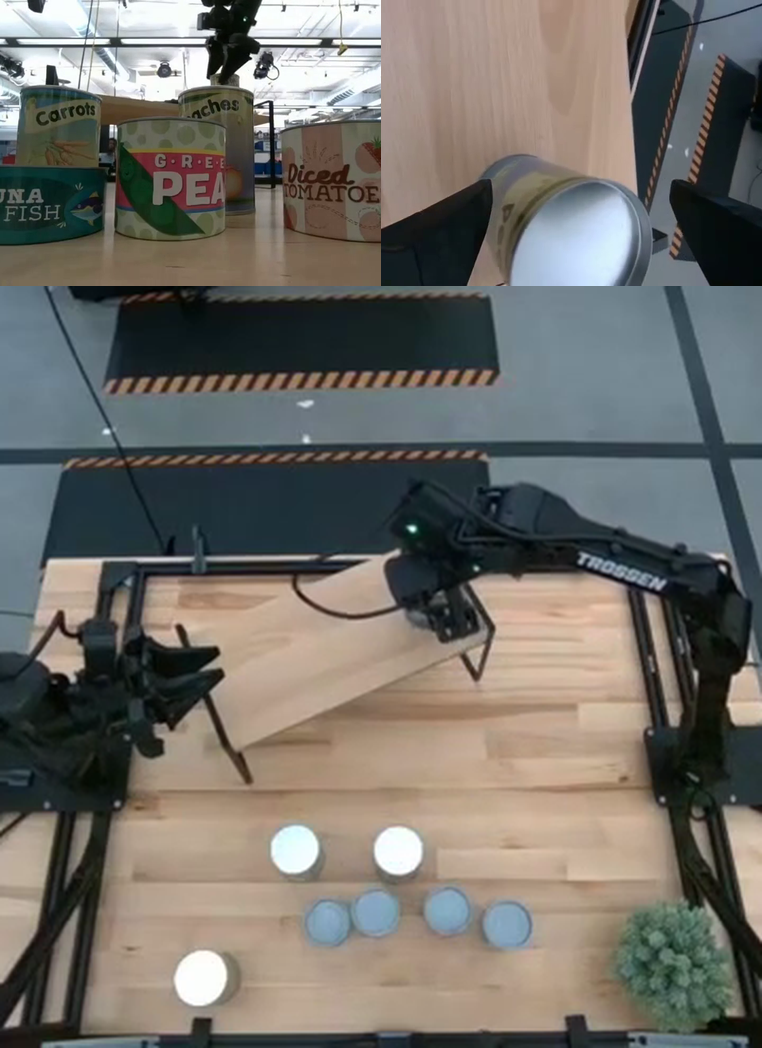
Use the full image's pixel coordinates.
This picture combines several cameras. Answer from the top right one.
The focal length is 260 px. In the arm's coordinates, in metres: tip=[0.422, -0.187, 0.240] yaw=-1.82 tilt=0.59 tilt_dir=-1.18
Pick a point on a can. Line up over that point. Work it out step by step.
Can: at (571, 219)
Where the gripper would land: (572, 185)
Gap right in the image ≈ 0.001 m
Gap up in the image ≈ -0.016 m
Image right, in the arm's axes = (cos(yaw), sin(yaw)) = (cos(-1.82), sin(-1.82)) = (-0.247, -0.969)
Image up, in the arm's axes = (-sin(yaw), cos(yaw)) = (0.969, -0.247)
Move = gap right × image right + gap up × image up = 0.001 × (-0.247, -0.969) + (-0.016) × (0.969, -0.247) = (-0.016, 0.003) m
Goal = tip + move = (0.422, -0.187) + (-0.016, 0.003) = (0.406, -0.184) m
Distance to move = √((-0.016)² + 0.003²) = 0.016 m
Lined up before moving (within 0.02 m)? 0.016 < 0.02, so yes
